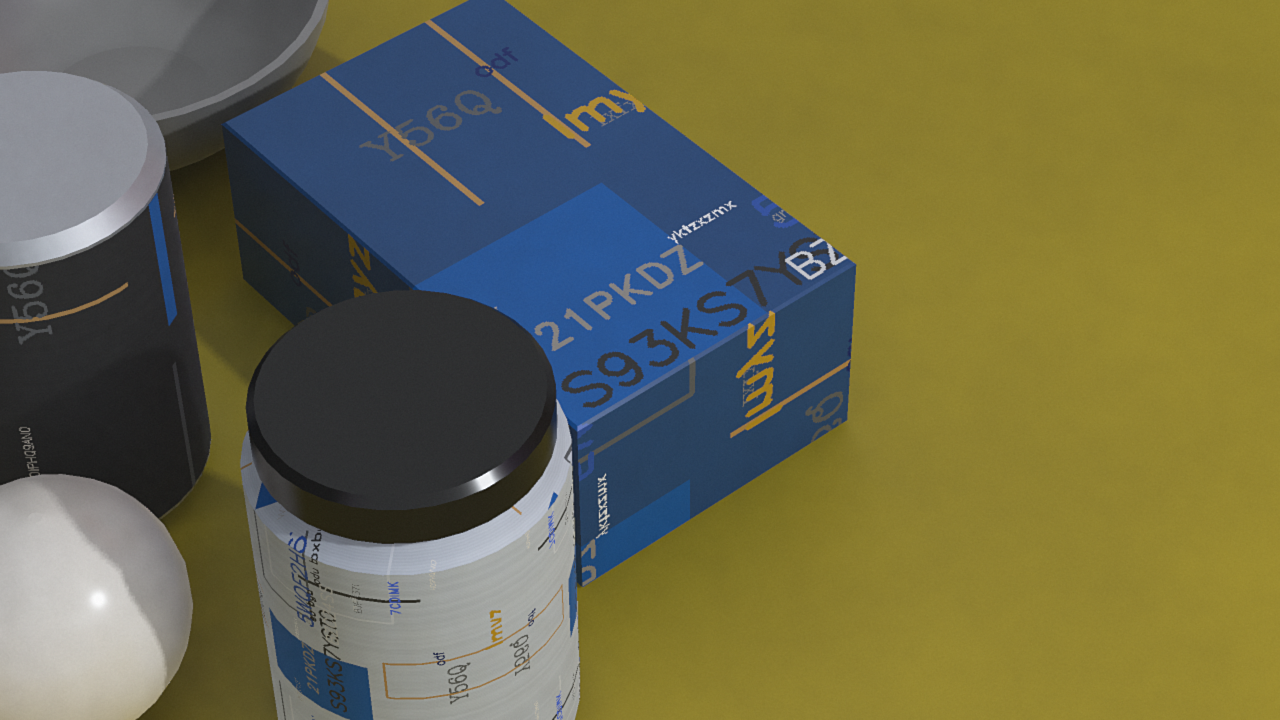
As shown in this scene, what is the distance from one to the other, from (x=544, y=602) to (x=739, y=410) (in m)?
0.11

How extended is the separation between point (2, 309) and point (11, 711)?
0.10 metres

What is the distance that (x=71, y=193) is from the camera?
0.72 meters

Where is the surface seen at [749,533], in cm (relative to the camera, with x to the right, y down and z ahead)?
(2.9, 4.6, 78.2)

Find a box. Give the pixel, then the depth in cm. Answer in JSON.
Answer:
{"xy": [564, 244], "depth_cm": 77.5}

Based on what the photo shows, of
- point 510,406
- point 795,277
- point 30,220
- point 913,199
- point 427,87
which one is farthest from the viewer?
point 913,199

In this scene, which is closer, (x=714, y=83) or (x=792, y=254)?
(x=792, y=254)

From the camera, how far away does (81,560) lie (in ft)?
2.27

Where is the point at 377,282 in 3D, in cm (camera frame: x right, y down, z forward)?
(-7.0, -2.1, 78.0)

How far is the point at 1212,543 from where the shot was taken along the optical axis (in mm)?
778

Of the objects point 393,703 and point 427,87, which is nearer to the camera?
point 393,703

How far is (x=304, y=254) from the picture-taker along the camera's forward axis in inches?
31.90

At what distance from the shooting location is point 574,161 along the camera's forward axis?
0.80 metres

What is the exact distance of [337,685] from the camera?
68.2 cm

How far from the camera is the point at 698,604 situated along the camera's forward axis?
76.4 centimetres

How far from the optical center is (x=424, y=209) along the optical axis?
786 millimetres

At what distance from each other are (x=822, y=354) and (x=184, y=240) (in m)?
0.20

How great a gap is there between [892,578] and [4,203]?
248mm
